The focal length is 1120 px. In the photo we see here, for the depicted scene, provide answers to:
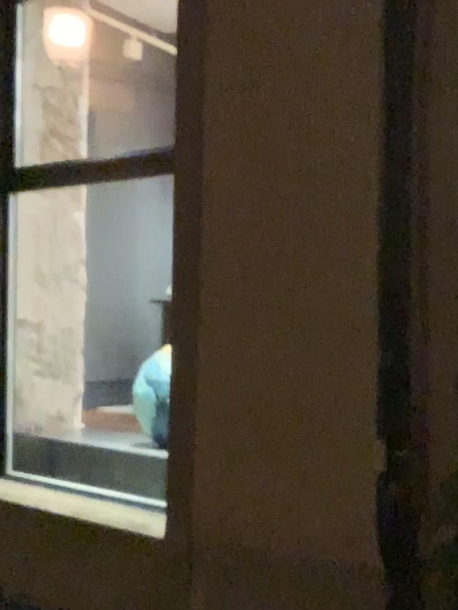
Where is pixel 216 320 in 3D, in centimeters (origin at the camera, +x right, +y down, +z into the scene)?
(-4, 5, 382)

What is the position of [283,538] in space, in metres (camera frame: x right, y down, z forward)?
(0.17, 0.75, 3.57)

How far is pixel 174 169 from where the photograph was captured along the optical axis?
4013 millimetres

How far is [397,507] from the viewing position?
322 cm

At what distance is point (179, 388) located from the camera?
3880 mm

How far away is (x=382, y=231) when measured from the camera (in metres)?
3.39

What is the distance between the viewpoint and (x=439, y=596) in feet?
8.45

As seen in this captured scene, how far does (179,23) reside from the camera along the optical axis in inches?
157

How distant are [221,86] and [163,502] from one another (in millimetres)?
1451

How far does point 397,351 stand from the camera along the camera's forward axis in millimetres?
3350

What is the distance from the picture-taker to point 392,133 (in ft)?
11.0

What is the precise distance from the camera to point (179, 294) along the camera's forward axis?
3926 millimetres

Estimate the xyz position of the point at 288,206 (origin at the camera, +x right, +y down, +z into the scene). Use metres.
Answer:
(0.19, -0.32, 3.61)
